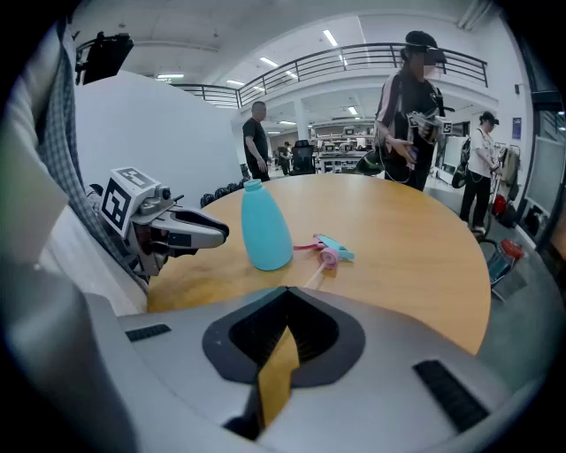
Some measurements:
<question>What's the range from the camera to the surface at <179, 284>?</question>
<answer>around 19.5 cm</answer>
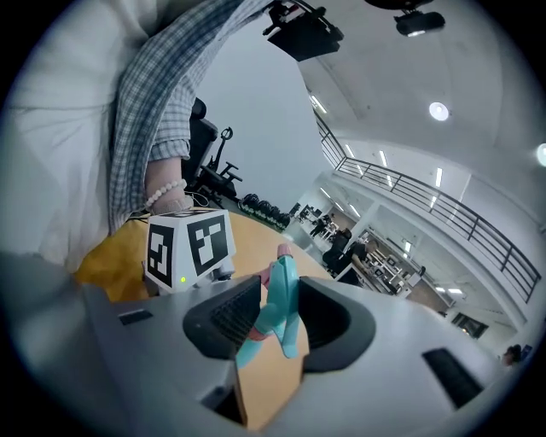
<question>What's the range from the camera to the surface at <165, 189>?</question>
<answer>around 13.4 cm</answer>
